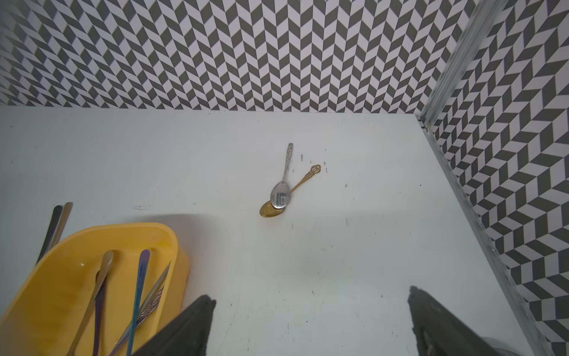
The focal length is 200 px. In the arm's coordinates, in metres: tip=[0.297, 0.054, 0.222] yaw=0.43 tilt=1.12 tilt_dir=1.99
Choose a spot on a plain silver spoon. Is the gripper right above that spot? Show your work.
Plain silver spoon: at (281, 192)
Where the gripper would land: (293, 333)
Gap right in the picture ≈ -0.027 m
Gap up in the picture ≈ 0.209 m
Picture right, in the arm's axes = (cos(yaw), sin(yaw)) = (cos(0.43), sin(0.43)) = (0.909, 0.417)
Picture up, in the arm's axes = (-sin(yaw), cos(yaw)) = (-0.417, 0.909)
Move = gap right * picture right + gap up * picture up = -0.027 * (0.909, 0.417) + 0.209 * (-0.417, 0.909) = (-0.112, 0.179) m
New position = tip + move = (0.297, 0.054) + (-0.112, 0.179) = (0.185, 0.233) m
Length of the move = sqrt((-0.112)^2 + 0.179^2) = 0.211 m
Lined up (within 0.02 m)? 0.211 >= 0.02, so no
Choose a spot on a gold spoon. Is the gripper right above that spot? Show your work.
Gold spoon: at (304, 179)
Where the gripper would land: (293, 333)
Gap right in the picture ≈ 0.018 m
Gap up in the picture ≈ 0.246 m
Picture right, in the arm's axes = (cos(yaw), sin(yaw)) = (cos(0.43), sin(0.43)) = (0.909, 0.417)
Picture up, in the arm's axes = (-sin(yaw), cos(yaw)) = (-0.417, 0.909)
Move = gap right * picture right + gap up * picture up = 0.018 * (0.909, 0.417) + 0.246 * (-0.417, 0.909) = (-0.086, 0.231) m
New position = tip + move = (0.297, 0.054) + (-0.086, 0.231) = (0.211, 0.285) m
Length of the move = sqrt((-0.086)^2 + 0.231^2) = 0.246 m
Lined up (within 0.02 m)? 0.246 >= 0.02, so no
